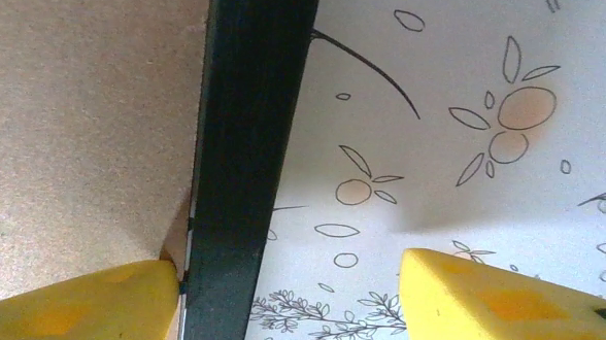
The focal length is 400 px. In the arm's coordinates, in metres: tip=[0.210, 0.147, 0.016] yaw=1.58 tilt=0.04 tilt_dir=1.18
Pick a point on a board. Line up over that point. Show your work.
Board: at (70, 55)
Going straight down, the gripper lands at: (282, 240)
Gap right in the picture: about -0.041 m
Gap up in the picture: about 0.050 m
Picture right, in the arm's axes = (cos(yaw), sin(yaw)) = (cos(1.58), sin(1.58)) = (-0.009, 1.000)
Picture up, in the arm's axes = (-sin(yaw), cos(yaw)) = (-1.000, -0.009)
Move = gap right * picture right + gap up * picture up = -0.041 * (-0.009, 1.000) + 0.050 * (-1.000, -0.009) = (-0.050, -0.041) m
New position = tip + move = (0.210, 0.147) + (-0.050, -0.041) = (0.160, 0.106) m
Length of the move = sqrt((-0.050)^2 + (-0.041)^2) = 0.065 m
Lined up to begin with (within 0.02 m)? 0.065 >= 0.02, so no
